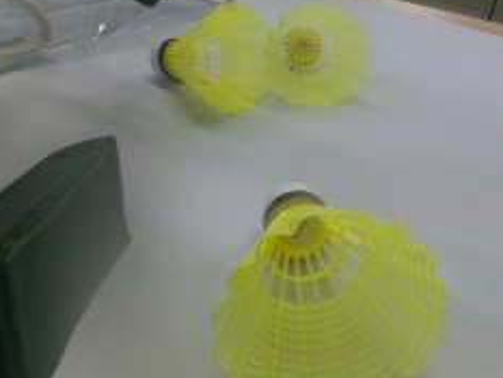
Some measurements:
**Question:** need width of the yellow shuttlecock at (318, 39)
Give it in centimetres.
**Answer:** 6.0 centimeters

